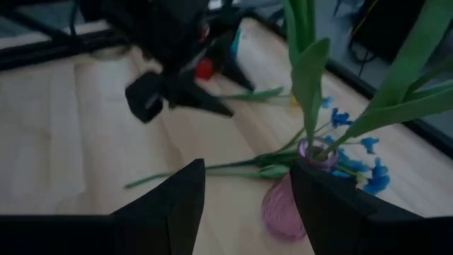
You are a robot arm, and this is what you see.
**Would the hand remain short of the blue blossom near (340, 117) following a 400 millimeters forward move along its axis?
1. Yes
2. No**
2

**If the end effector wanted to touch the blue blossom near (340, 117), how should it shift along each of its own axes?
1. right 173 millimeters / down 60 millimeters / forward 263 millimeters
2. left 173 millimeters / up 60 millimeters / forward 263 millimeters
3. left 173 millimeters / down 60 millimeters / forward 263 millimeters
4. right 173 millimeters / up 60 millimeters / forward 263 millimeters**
1

